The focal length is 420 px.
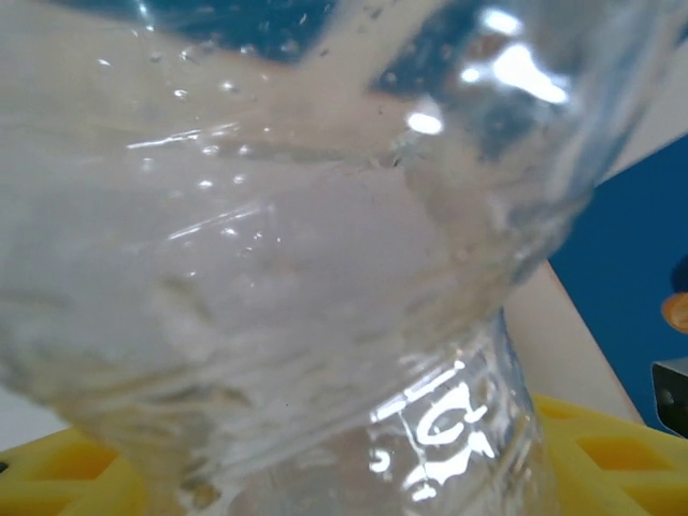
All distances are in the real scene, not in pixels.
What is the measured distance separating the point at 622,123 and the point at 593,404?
45.3cm

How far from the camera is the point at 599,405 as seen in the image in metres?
0.695

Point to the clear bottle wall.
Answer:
(324, 270)

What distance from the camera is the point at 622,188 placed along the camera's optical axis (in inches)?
25.22

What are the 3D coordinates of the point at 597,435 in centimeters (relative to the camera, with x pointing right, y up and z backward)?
(4.2, -3.0, -7.0)

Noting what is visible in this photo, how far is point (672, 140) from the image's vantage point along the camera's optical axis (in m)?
0.597

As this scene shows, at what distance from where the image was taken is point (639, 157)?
0.624 meters

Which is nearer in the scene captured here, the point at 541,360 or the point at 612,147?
the point at 612,147

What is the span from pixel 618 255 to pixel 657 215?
77 millimetres

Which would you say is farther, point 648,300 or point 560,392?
point 560,392

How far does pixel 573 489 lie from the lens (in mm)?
66

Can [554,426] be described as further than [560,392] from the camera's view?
No

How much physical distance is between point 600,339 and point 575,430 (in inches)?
28.58

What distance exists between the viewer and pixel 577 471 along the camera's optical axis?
6.5 centimetres

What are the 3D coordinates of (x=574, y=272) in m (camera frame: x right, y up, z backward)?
(0.382, -0.025, -0.697)

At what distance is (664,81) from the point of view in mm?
594

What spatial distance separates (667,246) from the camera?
61.4 centimetres

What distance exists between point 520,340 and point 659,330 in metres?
0.209
